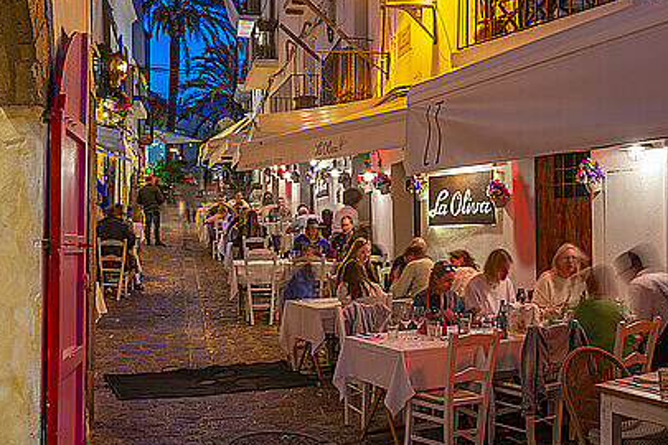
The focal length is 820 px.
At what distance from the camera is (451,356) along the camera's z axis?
6271 mm

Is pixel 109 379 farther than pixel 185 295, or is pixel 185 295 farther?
pixel 185 295

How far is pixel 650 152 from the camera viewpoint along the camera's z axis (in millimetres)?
8781

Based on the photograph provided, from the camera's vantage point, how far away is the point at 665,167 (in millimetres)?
8569

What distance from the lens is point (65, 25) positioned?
5852mm

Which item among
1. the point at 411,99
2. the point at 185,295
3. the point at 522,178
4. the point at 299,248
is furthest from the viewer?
the point at 185,295

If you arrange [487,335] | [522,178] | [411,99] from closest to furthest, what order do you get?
1. [411,99]
2. [487,335]
3. [522,178]

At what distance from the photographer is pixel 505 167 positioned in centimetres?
1138

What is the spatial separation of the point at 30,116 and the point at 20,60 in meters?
0.53

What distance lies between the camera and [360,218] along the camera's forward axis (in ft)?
61.3

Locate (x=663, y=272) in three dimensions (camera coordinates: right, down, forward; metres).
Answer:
(3.39, 0.51, 8.50)

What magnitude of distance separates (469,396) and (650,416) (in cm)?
200

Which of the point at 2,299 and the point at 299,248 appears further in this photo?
the point at 299,248

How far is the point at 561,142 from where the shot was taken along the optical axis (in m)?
3.45

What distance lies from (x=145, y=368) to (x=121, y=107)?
518 centimetres

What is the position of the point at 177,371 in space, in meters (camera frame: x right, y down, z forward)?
(-1.86, 1.77, 9.82)

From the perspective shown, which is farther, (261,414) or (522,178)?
(522,178)

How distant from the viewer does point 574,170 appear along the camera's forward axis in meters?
10.2

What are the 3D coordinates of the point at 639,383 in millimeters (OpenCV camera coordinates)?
(1868, 982, 5088)

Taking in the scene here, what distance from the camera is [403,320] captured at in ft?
24.5

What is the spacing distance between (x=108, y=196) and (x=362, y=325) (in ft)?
61.3

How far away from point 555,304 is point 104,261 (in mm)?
9742

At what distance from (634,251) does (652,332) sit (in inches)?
85.5
